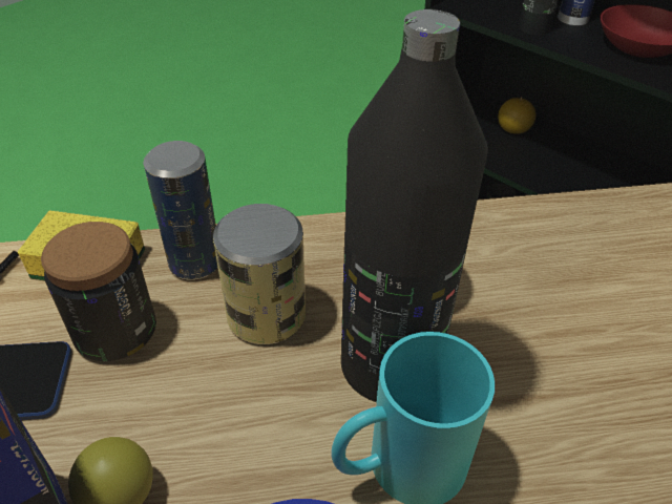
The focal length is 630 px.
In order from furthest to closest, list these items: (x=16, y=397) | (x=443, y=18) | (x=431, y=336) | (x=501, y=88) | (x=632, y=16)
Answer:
(x=501, y=88), (x=632, y=16), (x=16, y=397), (x=431, y=336), (x=443, y=18)

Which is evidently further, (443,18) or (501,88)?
(501,88)

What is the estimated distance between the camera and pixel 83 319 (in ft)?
1.676

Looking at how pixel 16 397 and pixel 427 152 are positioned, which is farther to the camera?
pixel 16 397

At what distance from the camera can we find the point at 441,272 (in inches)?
16.73

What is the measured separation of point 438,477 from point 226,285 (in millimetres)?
227

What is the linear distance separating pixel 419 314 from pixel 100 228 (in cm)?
27.2

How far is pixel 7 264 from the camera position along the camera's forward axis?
2.062 feet

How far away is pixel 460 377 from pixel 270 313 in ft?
0.562

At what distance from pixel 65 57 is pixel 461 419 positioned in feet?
7.777

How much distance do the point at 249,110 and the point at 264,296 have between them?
5.604 ft

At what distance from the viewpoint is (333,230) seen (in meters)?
0.684

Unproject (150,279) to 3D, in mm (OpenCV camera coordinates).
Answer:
(-184, 28, 628)

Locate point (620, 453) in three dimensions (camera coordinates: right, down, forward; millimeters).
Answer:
(225, 159, 500)

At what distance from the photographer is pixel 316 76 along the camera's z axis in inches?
90.91

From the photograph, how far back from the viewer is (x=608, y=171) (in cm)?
139.1

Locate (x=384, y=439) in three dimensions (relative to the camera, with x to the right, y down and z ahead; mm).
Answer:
(33, 129, 434)

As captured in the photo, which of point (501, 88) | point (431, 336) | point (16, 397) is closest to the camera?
point (431, 336)

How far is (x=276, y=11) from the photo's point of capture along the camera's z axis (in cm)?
270.5

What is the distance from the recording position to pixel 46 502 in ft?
1.248

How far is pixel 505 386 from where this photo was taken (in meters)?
0.543

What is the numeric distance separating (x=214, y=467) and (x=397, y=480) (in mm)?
142
